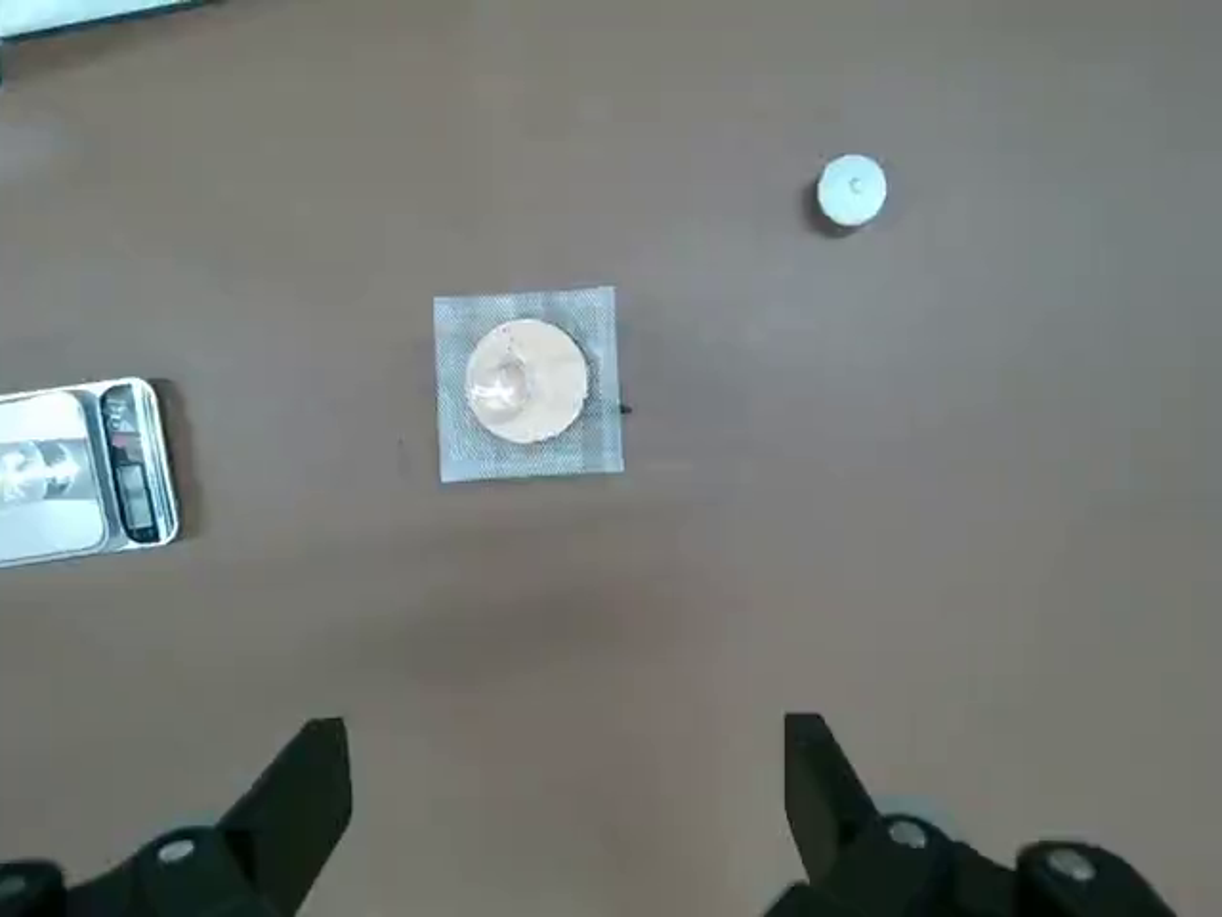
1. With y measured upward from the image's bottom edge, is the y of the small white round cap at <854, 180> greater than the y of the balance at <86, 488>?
Yes
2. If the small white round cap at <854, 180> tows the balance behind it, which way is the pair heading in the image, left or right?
Right
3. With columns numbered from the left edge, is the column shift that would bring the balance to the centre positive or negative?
Positive
